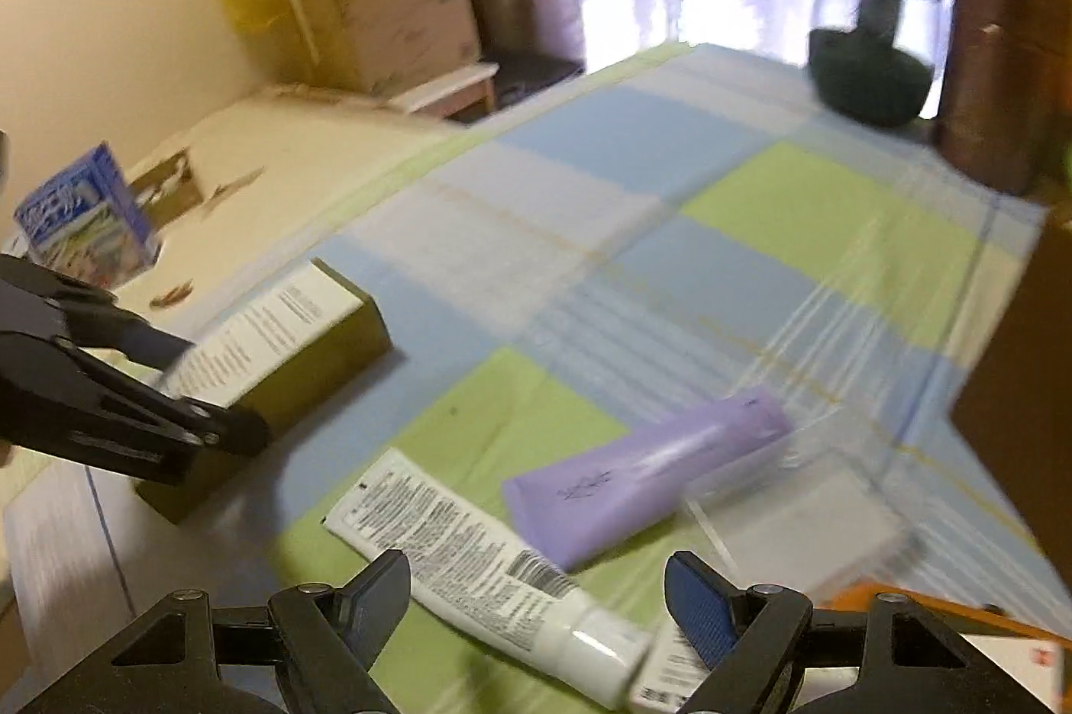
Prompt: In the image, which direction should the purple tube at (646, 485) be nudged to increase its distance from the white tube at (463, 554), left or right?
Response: right

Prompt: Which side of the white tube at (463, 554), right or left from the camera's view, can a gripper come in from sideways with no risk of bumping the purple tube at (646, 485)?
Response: left

